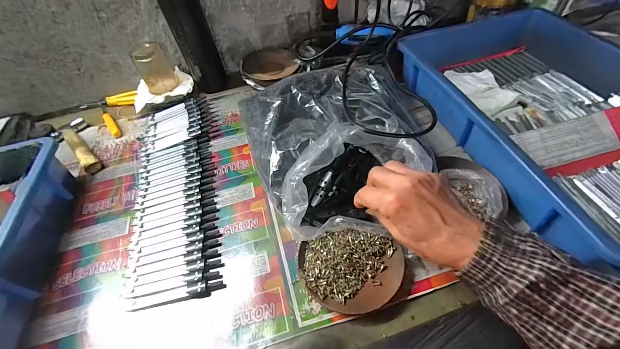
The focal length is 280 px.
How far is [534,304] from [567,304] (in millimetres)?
23

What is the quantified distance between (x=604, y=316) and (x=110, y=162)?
2.035 ft

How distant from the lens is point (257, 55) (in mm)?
593

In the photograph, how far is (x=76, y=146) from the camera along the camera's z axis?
1.586 ft

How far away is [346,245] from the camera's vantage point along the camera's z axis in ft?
1.051

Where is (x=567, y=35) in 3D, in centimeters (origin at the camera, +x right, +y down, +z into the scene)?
(46.0, -24.9, 50.7)

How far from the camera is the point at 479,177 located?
344mm

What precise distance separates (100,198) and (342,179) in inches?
14.38

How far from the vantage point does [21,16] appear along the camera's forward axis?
455 mm

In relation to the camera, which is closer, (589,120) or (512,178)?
(512,178)

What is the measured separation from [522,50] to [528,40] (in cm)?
2.2

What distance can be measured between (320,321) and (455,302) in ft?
0.468

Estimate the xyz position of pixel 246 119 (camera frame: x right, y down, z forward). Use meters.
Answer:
(-0.103, -0.088, 0.456)

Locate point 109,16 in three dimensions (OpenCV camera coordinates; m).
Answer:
(-0.351, -0.277, 0.495)

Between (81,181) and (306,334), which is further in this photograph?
(81,181)

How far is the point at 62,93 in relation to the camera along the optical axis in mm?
559

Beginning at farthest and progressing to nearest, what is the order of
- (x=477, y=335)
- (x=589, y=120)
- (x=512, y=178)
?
(x=589, y=120) → (x=512, y=178) → (x=477, y=335)

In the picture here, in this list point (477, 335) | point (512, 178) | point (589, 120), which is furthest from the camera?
point (589, 120)

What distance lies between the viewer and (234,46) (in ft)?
1.963

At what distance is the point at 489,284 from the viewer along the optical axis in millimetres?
224

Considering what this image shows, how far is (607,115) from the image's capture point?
0.389 m

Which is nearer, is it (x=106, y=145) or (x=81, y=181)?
(x=81, y=181)

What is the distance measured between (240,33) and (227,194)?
1.187 feet
